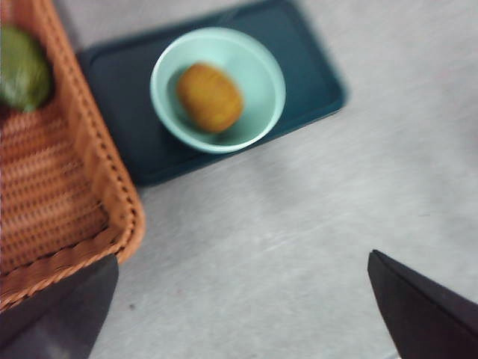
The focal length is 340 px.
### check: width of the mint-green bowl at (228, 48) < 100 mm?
nope

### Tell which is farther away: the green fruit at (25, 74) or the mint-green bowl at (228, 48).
the mint-green bowl

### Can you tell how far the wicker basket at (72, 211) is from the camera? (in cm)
about 31.3 cm

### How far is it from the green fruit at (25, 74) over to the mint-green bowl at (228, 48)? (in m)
about 0.183 m

